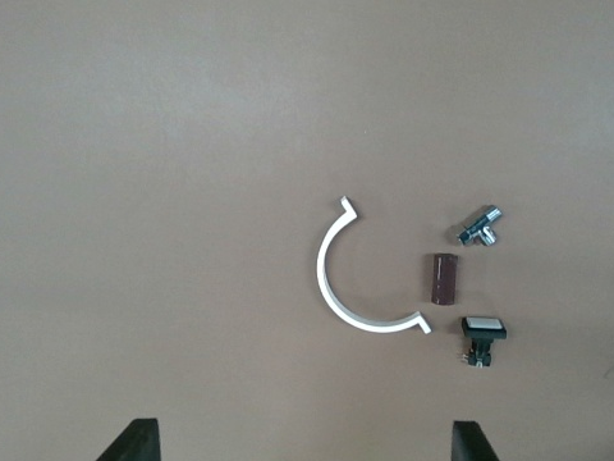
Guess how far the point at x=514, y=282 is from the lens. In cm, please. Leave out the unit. 61.3
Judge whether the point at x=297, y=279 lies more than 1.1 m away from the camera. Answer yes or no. no
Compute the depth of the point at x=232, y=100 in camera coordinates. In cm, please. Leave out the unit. 62.7
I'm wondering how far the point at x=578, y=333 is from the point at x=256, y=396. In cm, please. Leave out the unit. 43.7
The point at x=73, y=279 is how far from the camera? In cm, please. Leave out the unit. 68.8
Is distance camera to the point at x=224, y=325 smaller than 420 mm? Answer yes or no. no
